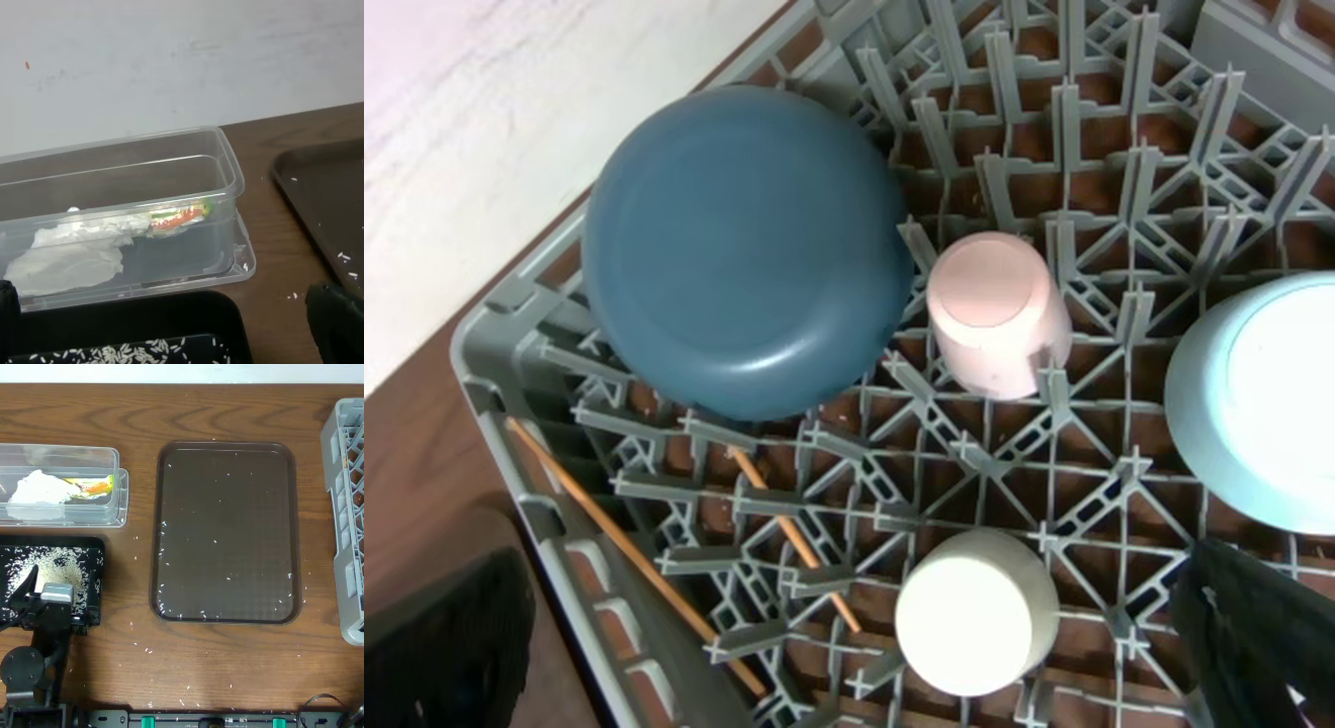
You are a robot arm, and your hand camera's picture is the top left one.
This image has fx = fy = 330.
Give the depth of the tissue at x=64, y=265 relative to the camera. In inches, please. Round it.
about 12 in
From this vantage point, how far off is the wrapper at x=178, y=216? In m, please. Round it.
about 0.27 m
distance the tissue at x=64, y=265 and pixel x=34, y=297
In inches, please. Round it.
about 2 in
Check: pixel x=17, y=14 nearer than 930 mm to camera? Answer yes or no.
yes
